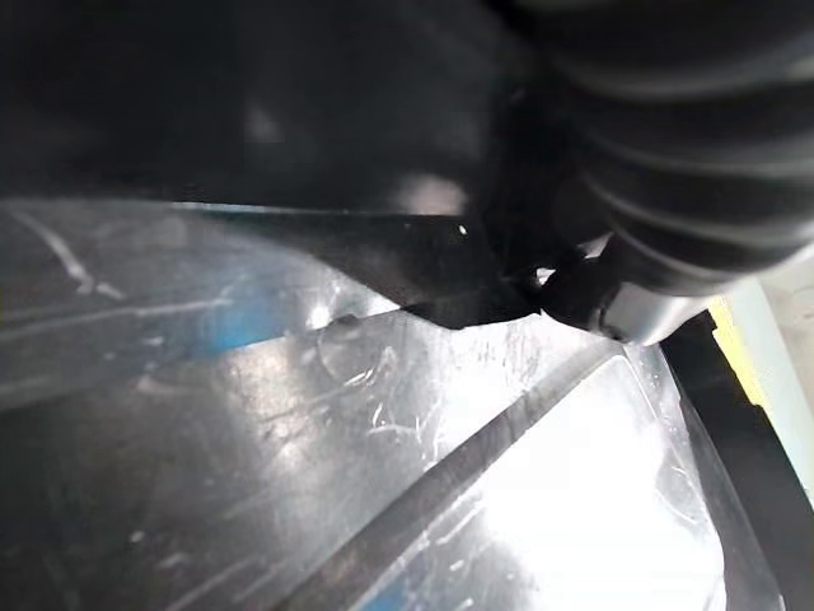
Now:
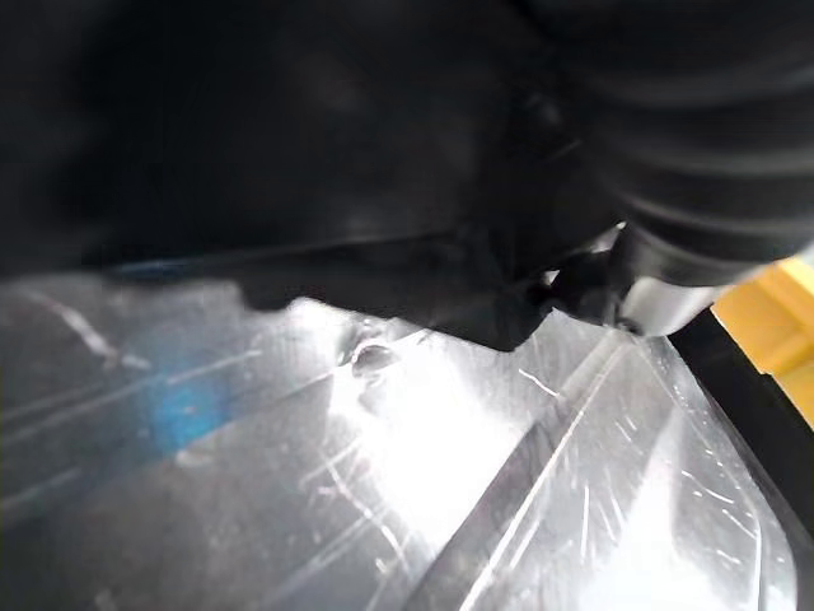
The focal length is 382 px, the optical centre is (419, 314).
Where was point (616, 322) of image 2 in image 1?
on the gripper
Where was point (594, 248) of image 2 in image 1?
on the gripper
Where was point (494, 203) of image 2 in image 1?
on the gripper
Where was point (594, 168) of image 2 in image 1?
on the gripper
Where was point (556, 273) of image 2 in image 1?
on the gripper
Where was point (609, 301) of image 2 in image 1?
on the gripper
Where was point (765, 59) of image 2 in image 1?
on the gripper
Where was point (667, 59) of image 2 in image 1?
on the gripper
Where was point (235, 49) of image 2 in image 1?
out of view
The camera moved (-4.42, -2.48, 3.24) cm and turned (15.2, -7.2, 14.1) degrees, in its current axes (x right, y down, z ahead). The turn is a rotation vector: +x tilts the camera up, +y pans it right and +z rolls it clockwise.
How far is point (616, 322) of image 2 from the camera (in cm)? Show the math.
Same point in image 1: it moves with the camera, so can't triangulate
Depth by eye ≈ 8.9 cm
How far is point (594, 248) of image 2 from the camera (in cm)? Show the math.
Same point in image 1: it moves with the camera, so can't triangulate
Depth by eye ≈ 10.7 cm
